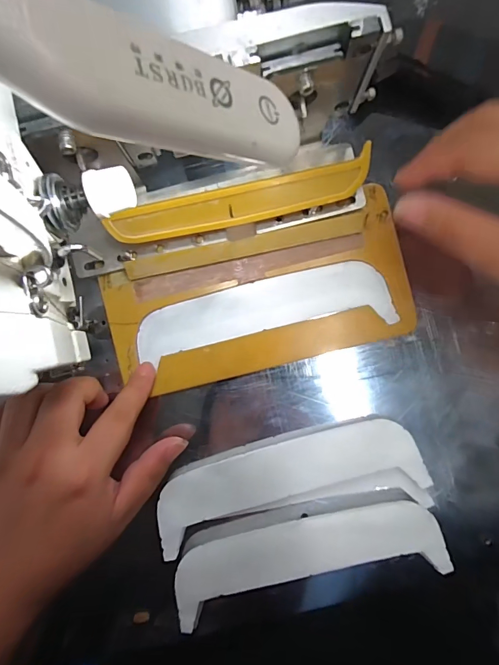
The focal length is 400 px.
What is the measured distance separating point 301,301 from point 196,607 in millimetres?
234

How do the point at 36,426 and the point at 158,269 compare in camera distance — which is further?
the point at 158,269

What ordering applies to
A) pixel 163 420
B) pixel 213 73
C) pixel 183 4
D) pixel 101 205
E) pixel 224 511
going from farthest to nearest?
pixel 163 420
pixel 224 511
pixel 183 4
pixel 101 205
pixel 213 73

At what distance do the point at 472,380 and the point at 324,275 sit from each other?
13.7cm

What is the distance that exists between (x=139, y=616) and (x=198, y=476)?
198mm

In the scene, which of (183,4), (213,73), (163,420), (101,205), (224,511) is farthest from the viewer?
(163,420)

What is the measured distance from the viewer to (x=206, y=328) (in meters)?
0.309

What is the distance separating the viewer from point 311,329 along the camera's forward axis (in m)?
0.312

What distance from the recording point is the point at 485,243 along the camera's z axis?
0.687ft

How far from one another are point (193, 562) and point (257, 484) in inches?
2.86

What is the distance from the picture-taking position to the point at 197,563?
296mm

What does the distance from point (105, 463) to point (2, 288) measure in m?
0.159

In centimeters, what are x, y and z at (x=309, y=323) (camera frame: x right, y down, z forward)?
(4.6, -0.7, 31.1)

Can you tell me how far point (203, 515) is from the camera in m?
0.297

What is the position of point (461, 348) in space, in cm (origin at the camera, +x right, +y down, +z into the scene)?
(16.2, 1.2, 31.1)

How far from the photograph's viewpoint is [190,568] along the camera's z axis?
0.297 meters

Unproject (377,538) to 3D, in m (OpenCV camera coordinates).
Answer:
(0.092, 0.147, 0.296)

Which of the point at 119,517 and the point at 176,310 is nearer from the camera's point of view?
the point at 119,517

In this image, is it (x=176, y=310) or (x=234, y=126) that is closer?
(x=234, y=126)

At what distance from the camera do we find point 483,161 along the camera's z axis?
19.9 centimetres

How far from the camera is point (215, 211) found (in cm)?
27.7

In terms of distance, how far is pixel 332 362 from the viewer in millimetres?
311

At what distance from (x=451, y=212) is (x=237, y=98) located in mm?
147
